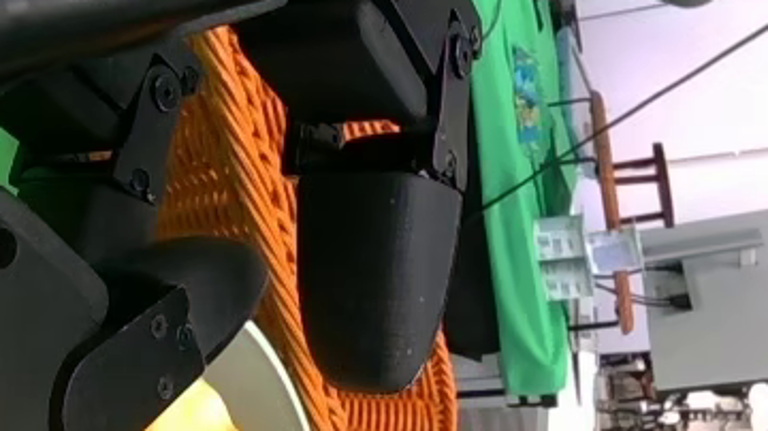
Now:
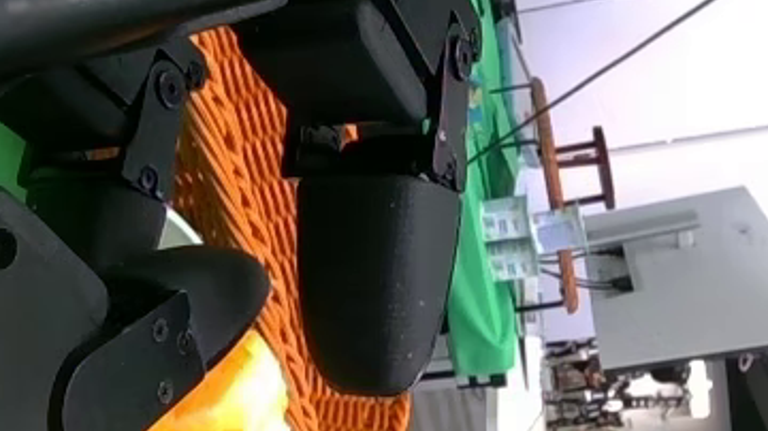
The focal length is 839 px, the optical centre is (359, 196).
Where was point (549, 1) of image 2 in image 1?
[608, 9]
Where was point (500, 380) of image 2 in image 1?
[551, 401]
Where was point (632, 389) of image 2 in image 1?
[690, 401]
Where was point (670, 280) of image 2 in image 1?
[731, 298]
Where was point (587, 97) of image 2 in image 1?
[656, 112]
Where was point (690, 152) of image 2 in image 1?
[755, 165]
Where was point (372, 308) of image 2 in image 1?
moved
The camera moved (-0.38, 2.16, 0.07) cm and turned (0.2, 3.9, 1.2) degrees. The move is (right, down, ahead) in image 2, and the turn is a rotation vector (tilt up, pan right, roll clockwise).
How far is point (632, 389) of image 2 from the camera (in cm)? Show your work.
In image 1: (690, 401)
Lens distortion: small
Without the rotation = (690, 401) rotated by (-0.2, -3.9, -1.2) degrees = (630, 393)
Disparity in y = 393 - 389 = 4 px, too small to triangulate
Estimated depth ≈ 483.7 cm
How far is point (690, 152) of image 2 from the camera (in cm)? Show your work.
In image 1: (755, 165)
Lens distortion: small
Without the rotation = (755, 165) rotated by (-0.2, -3.9, -1.2) degrees = (687, 161)
Disparity in y = 161 - 152 = 9 px, too small to triangulate
Estimated depth ≈ 189.2 cm
